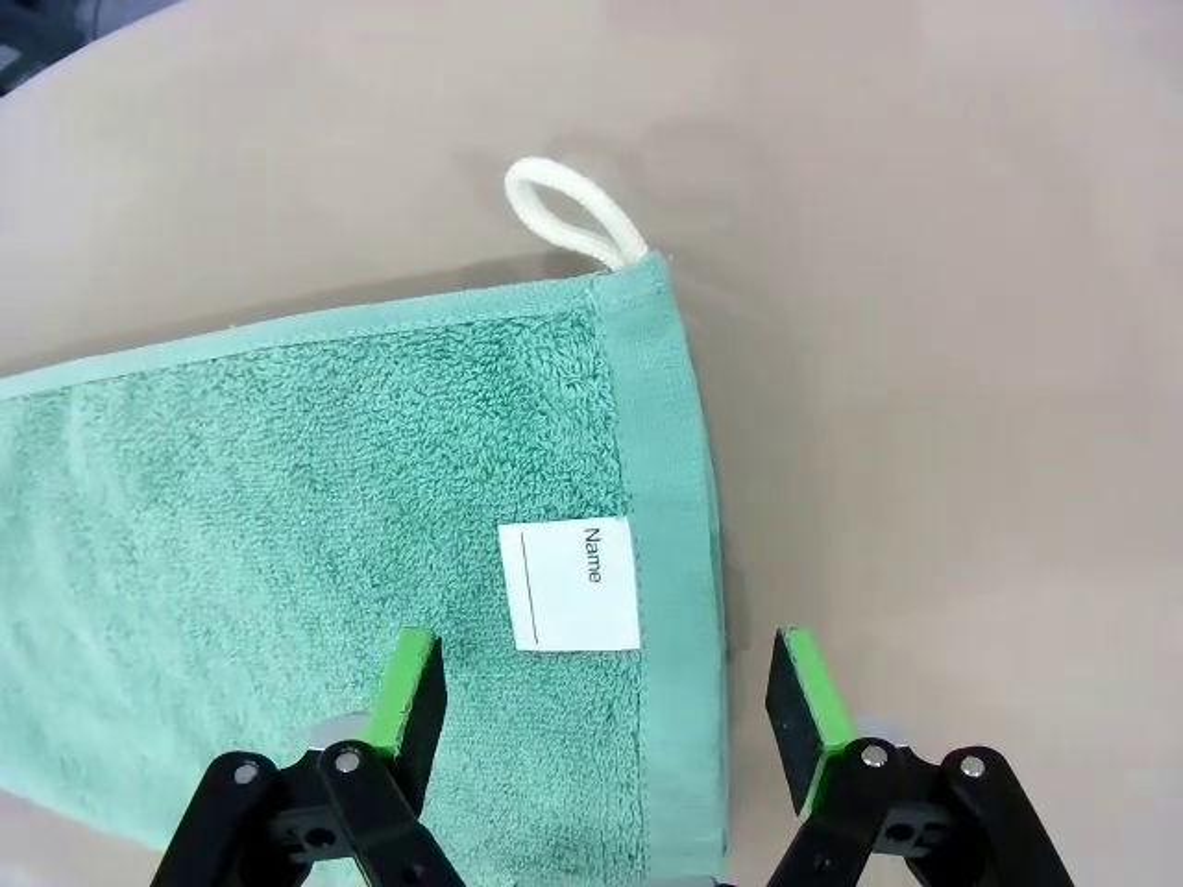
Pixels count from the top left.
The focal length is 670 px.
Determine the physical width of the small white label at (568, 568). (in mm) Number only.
30

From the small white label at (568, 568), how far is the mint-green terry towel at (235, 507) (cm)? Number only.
9.4

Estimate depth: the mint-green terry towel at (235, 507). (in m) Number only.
0.166

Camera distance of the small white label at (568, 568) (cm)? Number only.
15.2

